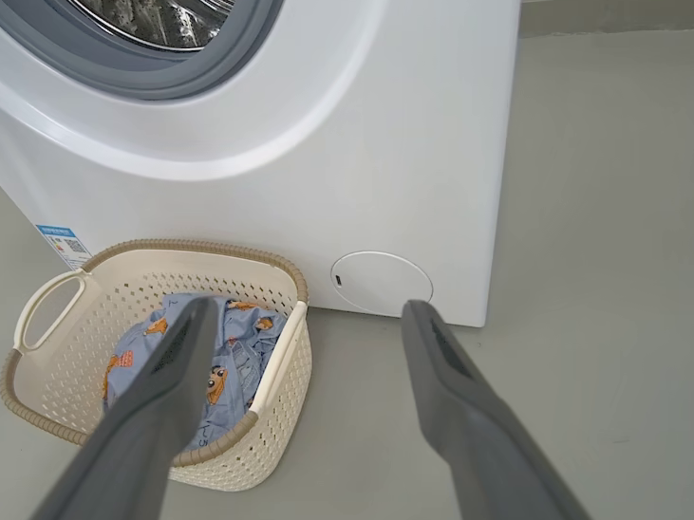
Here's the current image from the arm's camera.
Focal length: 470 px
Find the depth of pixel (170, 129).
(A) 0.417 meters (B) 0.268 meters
A
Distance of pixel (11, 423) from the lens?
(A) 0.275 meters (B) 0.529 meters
B
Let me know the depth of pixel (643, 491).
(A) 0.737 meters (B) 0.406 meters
B
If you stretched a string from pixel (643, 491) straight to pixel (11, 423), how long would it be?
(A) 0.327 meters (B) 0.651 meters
B
